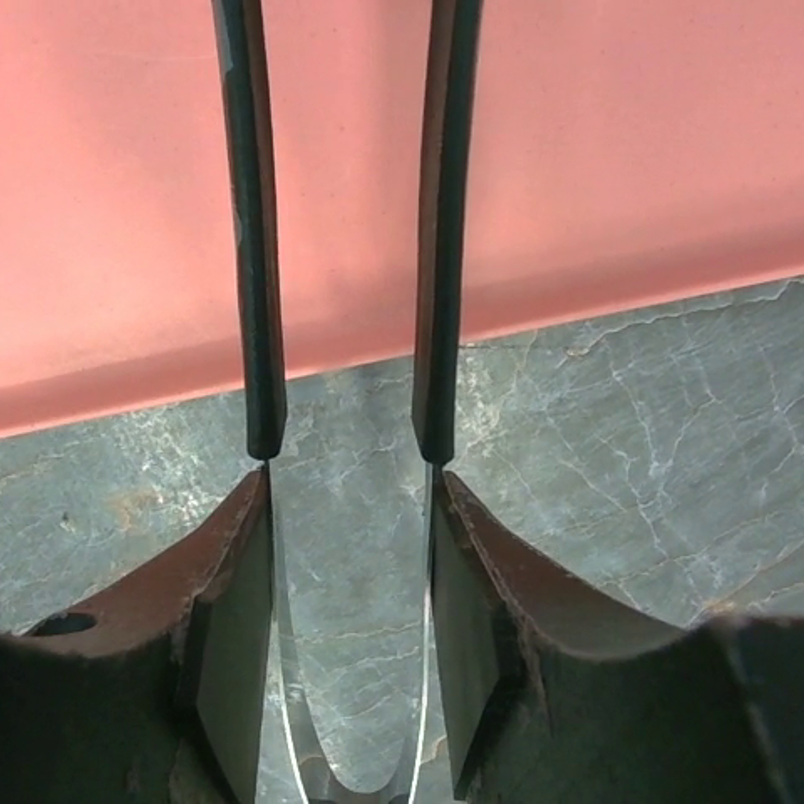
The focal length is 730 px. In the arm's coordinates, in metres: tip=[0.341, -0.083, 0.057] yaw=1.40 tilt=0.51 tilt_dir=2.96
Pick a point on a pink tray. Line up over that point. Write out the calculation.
Pink tray: pixel (694, 149)
Spot straight below the gripper: (354, 398)
Offset right in the picture ≈ 0.079 m
Offset up in the picture ≈ 0.064 m
Picture right, in the arm's axes = (cos(yaw), sin(yaw)) = (cos(1.40), sin(1.40)) = (0.170, 0.985)
Picture up, in the arm's axes = (-sin(yaw), cos(yaw)) = (-0.985, 0.170)
Move = offset right × picture right + offset up × picture up = 0.079 × (0.170, 0.985) + 0.064 × (-0.985, 0.170) = (-0.050, 0.089) m
New position = tip + move = (0.341, -0.083) + (-0.050, 0.089) = (0.291, 0.006) m
Distance to move = √((-0.050)² + 0.089²) = 0.102 m
Lined up to begin with (within 0.02 m)? 0.102 ≥ 0.02, so no
